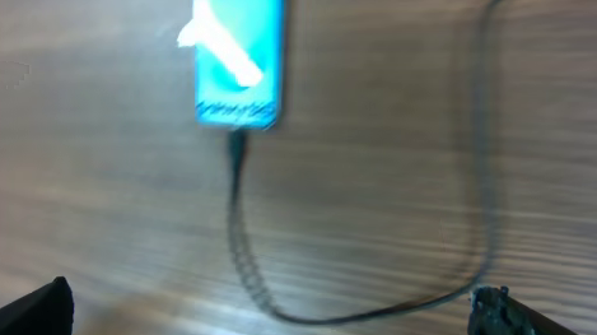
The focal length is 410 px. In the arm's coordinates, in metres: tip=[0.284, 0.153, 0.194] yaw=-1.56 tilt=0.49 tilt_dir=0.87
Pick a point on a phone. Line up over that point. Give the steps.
Phone: pixel (239, 24)
Where the gripper would land: (386, 174)
Gap right in the image ≈ -0.108 m
Gap up in the image ≈ 0.105 m
Image right, in the arm's axes = (cos(yaw), sin(yaw)) = (cos(-1.56), sin(-1.56)) = (0.011, -1.000)
Image up, in the arm's axes = (-sin(yaw), cos(yaw)) = (1.000, 0.011)
Move = gap right * image right + gap up * image up = -0.108 * (0.011, -1.000) + 0.105 * (1.000, 0.011) = (0.104, 0.109) m
Goal = tip + move = (0.284, 0.153) + (0.104, 0.109) = (0.388, 0.262) m
Distance to move = sqrt(0.104^2 + 0.109^2) = 0.151 m
Lined up before moving (within 0.02 m)? 0.151 >= 0.02, so no
